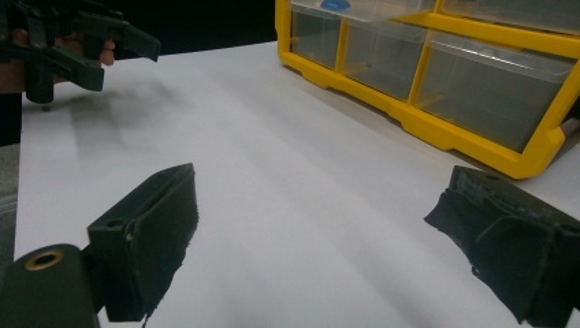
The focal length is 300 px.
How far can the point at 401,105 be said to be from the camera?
1.101ft

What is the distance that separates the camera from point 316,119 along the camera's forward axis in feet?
1.160

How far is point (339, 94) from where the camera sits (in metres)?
0.415

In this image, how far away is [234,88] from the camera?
0.422 metres

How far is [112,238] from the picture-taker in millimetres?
61

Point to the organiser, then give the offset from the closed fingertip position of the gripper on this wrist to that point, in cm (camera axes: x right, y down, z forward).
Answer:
(437,75), offset (14.0, -9.5, 18.6)

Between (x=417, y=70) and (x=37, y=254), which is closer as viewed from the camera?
(x=37, y=254)

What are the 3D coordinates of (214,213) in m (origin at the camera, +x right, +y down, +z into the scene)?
(-0.056, 0.038, 0.221)

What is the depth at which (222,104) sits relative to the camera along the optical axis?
0.376m

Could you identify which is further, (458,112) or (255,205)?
(458,112)

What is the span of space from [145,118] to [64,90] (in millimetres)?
155

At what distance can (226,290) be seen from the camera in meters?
0.172

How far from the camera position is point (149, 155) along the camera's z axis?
281 mm

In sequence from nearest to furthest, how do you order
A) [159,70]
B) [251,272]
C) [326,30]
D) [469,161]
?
1. [251,272]
2. [469,161]
3. [326,30]
4. [159,70]

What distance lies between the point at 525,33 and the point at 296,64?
0.992 feet

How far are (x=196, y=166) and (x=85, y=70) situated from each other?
0.383ft

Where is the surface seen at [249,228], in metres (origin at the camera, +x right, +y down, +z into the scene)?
(-0.028, 0.046, 0.211)

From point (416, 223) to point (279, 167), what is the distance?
0.402 ft
